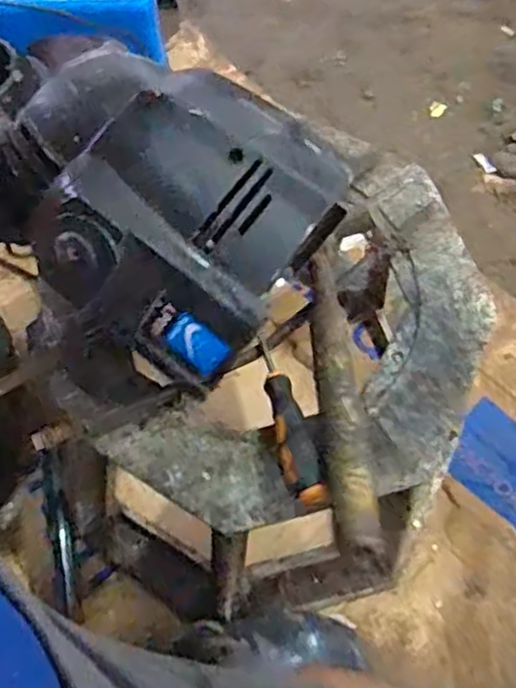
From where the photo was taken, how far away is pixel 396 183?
2.217 feet

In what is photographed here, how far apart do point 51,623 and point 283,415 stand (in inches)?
9.03

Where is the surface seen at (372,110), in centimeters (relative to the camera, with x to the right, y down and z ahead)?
(19.7, -41.3, 116.3)

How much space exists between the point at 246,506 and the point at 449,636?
1.348 ft

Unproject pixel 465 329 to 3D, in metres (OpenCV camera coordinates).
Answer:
(0.178, -0.020, 0.625)

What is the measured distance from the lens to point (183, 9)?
1186mm

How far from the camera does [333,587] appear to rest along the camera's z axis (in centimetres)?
86.3

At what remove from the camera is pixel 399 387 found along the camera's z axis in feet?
1.993

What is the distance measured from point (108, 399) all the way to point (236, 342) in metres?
0.191

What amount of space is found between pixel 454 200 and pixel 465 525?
1.646ft

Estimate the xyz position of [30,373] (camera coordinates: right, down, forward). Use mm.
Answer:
(-191, 20, 578)

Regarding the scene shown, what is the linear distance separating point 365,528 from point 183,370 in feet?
0.525

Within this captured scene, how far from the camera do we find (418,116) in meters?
1.174

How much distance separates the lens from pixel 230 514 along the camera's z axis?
563mm

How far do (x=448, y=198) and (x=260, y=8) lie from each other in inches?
20.22

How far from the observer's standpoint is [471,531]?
2.902 feet

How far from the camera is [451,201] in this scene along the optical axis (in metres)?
1.113

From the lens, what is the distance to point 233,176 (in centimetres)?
43.8
